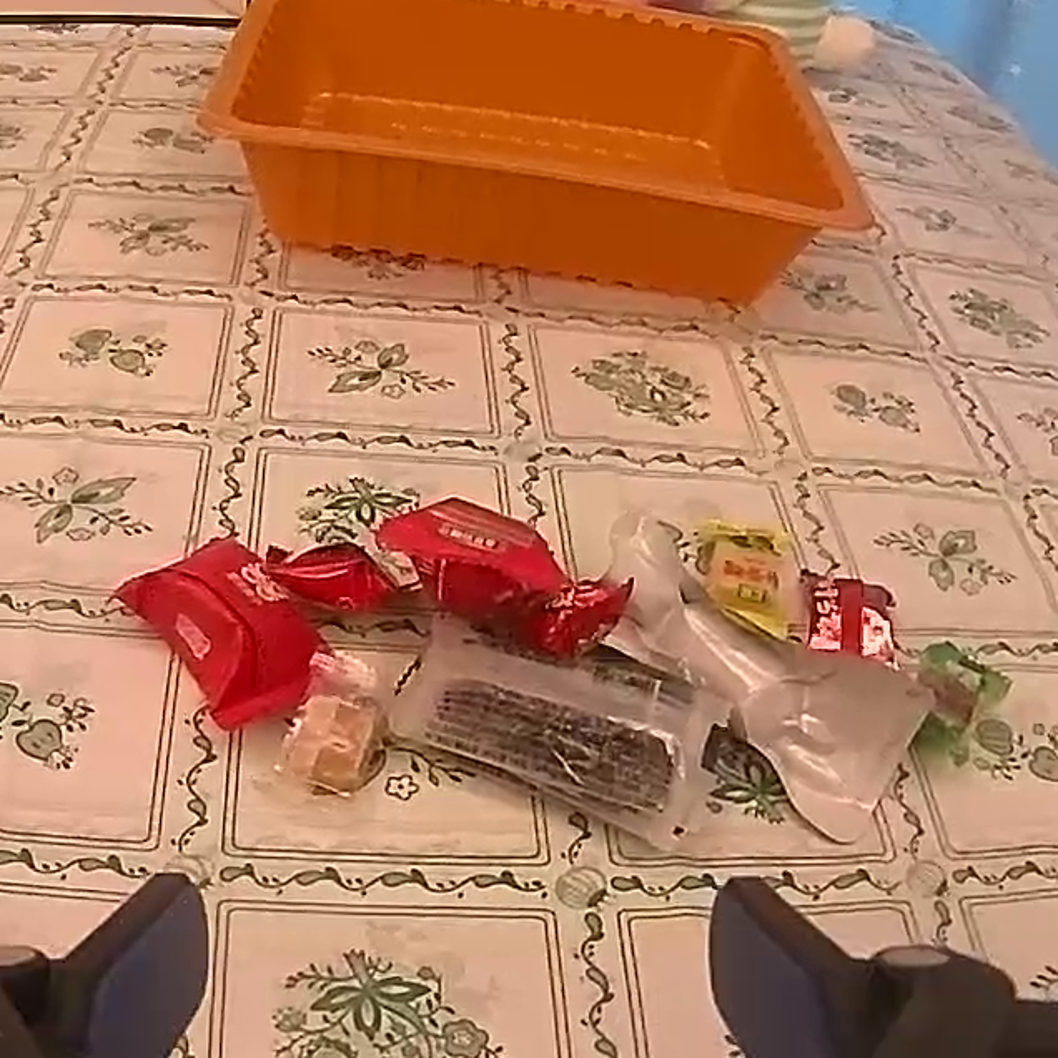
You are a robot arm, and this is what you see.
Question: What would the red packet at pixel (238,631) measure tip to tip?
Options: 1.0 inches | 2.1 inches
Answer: 2.1 inches

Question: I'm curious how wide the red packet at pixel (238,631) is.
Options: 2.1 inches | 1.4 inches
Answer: 1.4 inches

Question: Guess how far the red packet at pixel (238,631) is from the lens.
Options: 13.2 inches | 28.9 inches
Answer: 13.2 inches

